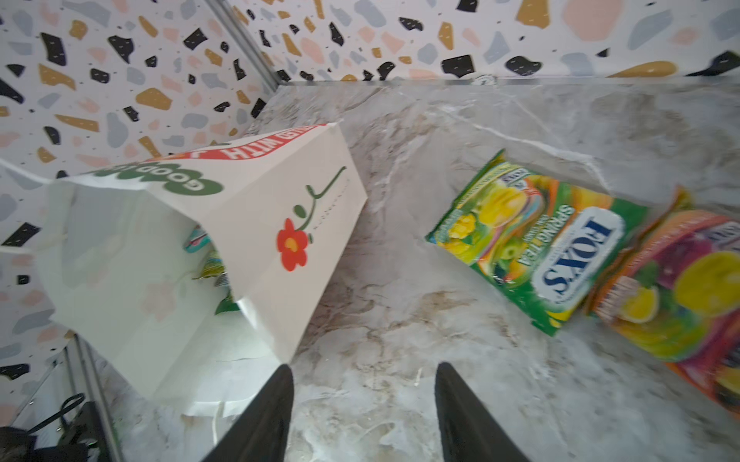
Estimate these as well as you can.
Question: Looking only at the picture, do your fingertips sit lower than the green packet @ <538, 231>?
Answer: Yes.

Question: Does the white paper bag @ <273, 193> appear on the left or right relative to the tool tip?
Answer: left

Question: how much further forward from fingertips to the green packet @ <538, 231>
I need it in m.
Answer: The green packet @ <538, 231>: 0.156 m.

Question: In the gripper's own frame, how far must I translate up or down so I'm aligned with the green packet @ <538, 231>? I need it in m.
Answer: The TCP, moving up or down in the gripper's own frame to center on the green packet @ <538, 231>, needs to go 0.025 m down.

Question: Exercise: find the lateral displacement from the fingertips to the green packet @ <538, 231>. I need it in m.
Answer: 0.169 m to the right, roughly.

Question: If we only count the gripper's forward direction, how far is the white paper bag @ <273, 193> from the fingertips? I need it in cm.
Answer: About 12.4 cm, forward only.

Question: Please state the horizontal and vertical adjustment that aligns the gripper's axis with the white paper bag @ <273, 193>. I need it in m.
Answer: You'd move 0.066 m to the left and 0.023 m up.

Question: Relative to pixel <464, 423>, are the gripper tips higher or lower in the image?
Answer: The gripper tips are higher in the image.

